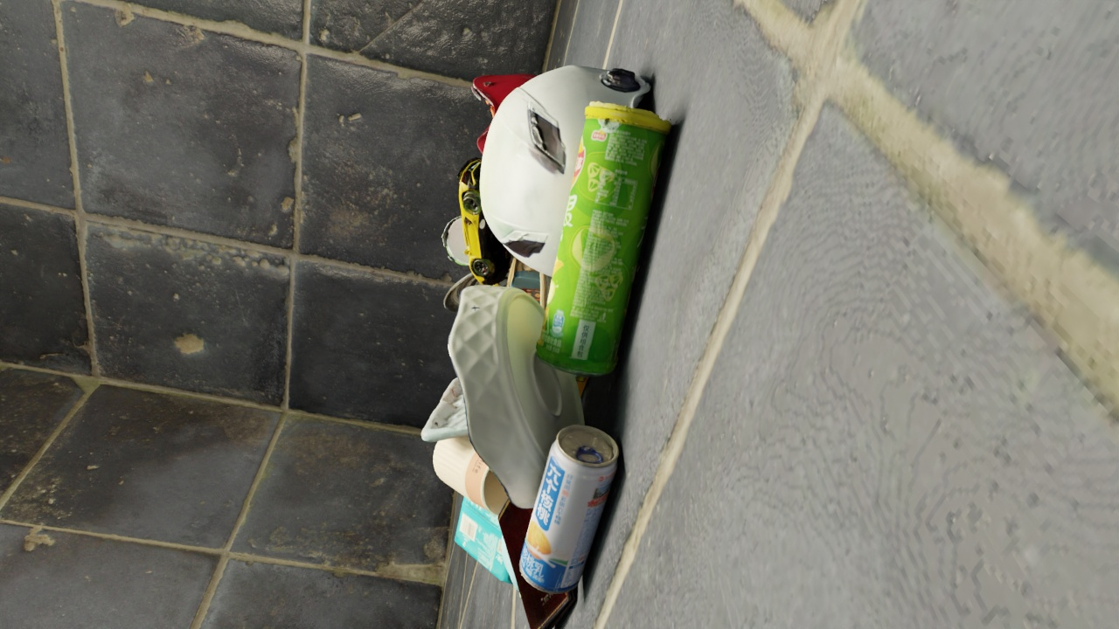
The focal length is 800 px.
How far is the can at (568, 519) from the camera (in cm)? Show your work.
Edge pixels: (594, 427), (540, 590)
Actual size across the line of sight ≈ 13.6 cm
Size in pixels = √((594 - 540)² + (590 - 427)²) = 172 px
Distance = focal length × actual size / size in pixels = 800 × 13.6 / 172 = 63.3 cm
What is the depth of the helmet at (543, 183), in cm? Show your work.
Edge pixels: (619, 68), (517, 260)
Actual size across the line of sight ≈ 22.3 cm
Size in pixels = √((619 - 517)² + (260 - 68)²) = 217 px
Distance = focal length × actual size / size in pixels = 800 × 22.3 / 217 = 82.2 cm
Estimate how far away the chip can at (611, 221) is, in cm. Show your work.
Edge pixels: (628, 107), (573, 374)
Actual size across the line of sight ≈ 22.7 cm
Size in pixels = √((628 - 573)² + (374 - 107)²) = 273 px
Distance = focal length × actual size / size in pixels = 800 × 22.7 / 273 = 66.5 cm
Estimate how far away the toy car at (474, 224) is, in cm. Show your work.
Edge pixels: (462, 167), (498, 283)
Actual size across the line of sight ≈ 14.1 cm
Size in pixels = √((498 - 462)² + (283 - 167)²) = 121 px
Distance = focal length × actual size / size in pixels = 800 × 14.1 / 121 = 93.2 cm
